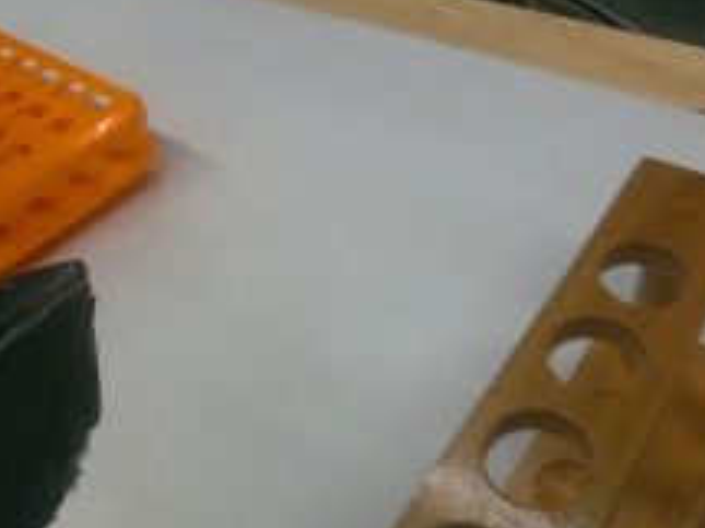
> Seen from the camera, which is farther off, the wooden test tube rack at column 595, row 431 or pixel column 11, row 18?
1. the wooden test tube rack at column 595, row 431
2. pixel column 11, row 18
2
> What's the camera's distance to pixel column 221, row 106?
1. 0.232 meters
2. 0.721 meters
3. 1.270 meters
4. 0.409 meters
4
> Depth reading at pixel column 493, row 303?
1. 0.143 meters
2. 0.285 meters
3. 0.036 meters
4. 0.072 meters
2
